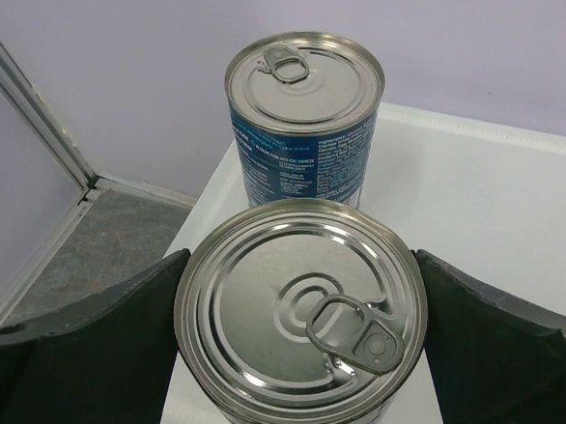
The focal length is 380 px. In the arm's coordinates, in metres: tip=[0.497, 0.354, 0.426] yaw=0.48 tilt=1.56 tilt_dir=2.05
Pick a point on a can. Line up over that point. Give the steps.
Can: at (300, 309)
Where the gripper would land: (299, 261)
Gap right in the image ≈ 0.002 m
Gap up in the image ≈ -0.029 m
Image right, in the arm's axes = (cos(yaw), sin(yaw)) = (cos(0.48), sin(0.48)) = (0.887, 0.462)
Image up, in the arm's axes = (-sin(yaw), cos(yaw)) = (-0.462, 0.887)
Move = gap right · image right + gap up · image up = 0.002 · (0.887, 0.462) + (-0.029) · (-0.462, 0.887) = (0.015, -0.025) m
Goal = tip + move = (0.497, 0.354) + (0.015, -0.025) = (0.512, 0.329) m
Distance to move = √(0.015² + (-0.025)²) = 0.029 m
Lined up before the move (within 0.02 m)? 0.029 ≥ 0.02, so no
